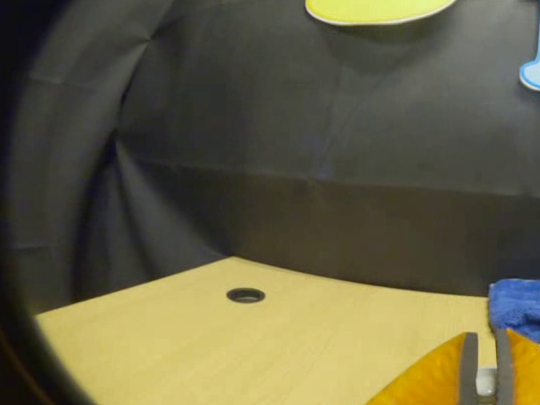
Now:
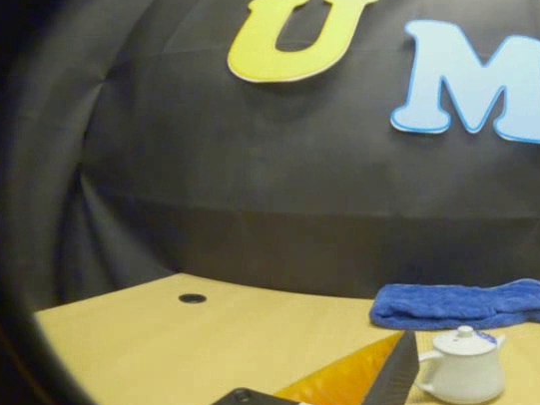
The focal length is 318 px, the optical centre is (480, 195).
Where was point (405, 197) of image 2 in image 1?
[535, 171]
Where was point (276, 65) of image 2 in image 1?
[371, 7]
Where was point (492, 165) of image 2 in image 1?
out of view
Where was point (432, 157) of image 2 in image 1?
out of view
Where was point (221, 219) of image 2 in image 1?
[287, 191]
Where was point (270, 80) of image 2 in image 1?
[363, 22]
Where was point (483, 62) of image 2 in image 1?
out of view
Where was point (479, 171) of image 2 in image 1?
out of view
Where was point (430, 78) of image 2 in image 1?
out of view
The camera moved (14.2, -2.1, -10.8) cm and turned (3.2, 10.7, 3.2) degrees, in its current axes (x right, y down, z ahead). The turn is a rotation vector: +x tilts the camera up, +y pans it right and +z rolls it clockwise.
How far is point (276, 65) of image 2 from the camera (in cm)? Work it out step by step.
Match in image 1: (371, 7)
Lens distortion: too large to triangulate
Estimated depth ≈ 53.5 cm
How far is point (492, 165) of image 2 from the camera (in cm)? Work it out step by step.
Match in image 1: out of view, so can't triangulate
Estimated depth ≈ 68.5 cm
